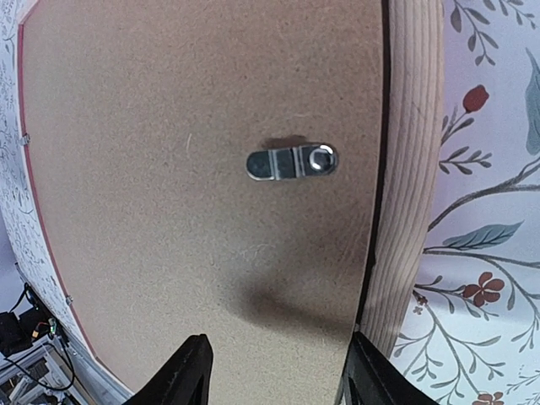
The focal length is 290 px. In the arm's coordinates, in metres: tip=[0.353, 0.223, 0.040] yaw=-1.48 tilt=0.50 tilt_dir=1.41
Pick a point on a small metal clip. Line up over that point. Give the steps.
Small metal clip: pixel (312, 159)
Spot straight below the gripper: (303, 307)
Gap right in the image ≈ 0.003 m
Gap up in the image ≈ 0.062 m
Image right, in the arm's axes = (cos(yaw), sin(yaw)) = (cos(-1.48), sin(-1.48)) = (0.091, -0.996)
Image up, in the arm's axes = (-sin(yaw), cos(yaw)) = (0.996, 0.091)
Move = gap right * image right + gap up * image up = 0.003 * (0.091, -0.996) + 0.062 * (0.996, 0.091) = (0.062, 0.003) m
New position = tip + move = (0.353, 0.223) + (0.062, 0.003) = (0.415, 0.226) m
Distance to move = sqrt(0.062^2 + 0.003^2) = 0.062 m
Lined up to begin with (within 0.02 m)? 0.062 >= 0.02, so no
